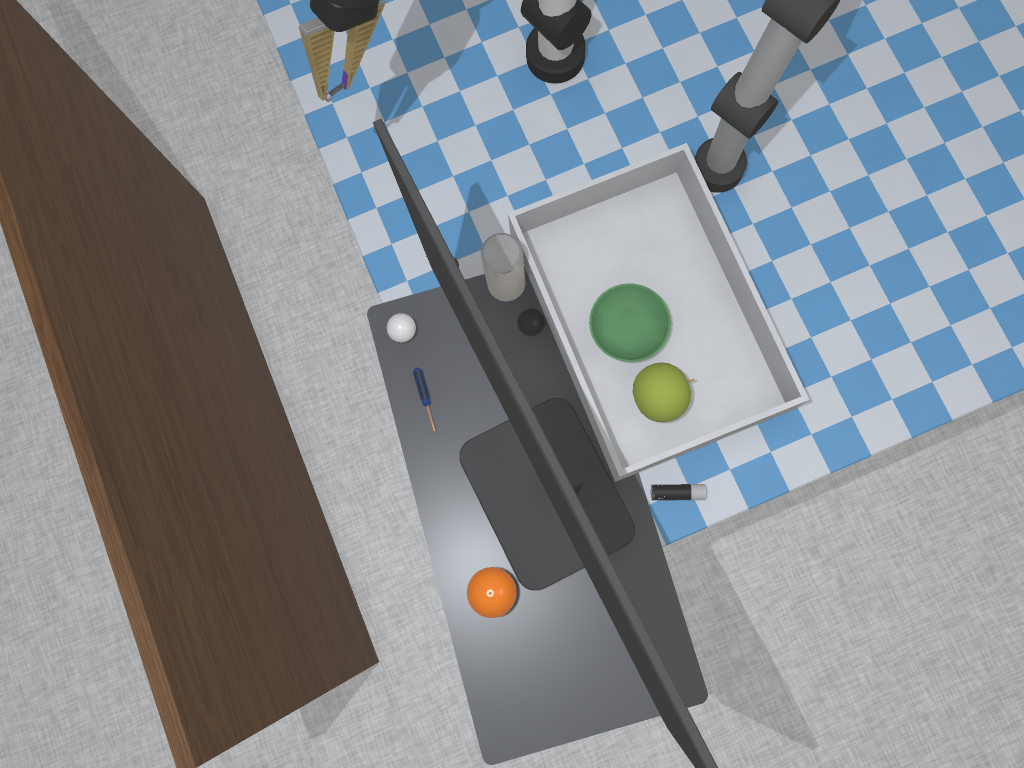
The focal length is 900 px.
Give me the depth of pixel column 519, row 656. Use m. Number only.
1.16
Tell me the distance between the camera and pixel column 953, row 577. Use m. Number only.
1.97
What's the camera's distance to the bowl located at column 630, row 322 (m)? Number only.
1.24
